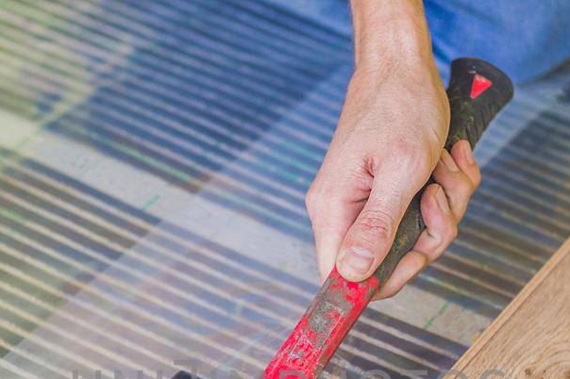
[request] What depth would a depth sensor at the camera report for the red mallet handle?
[reply] 86.3 cm
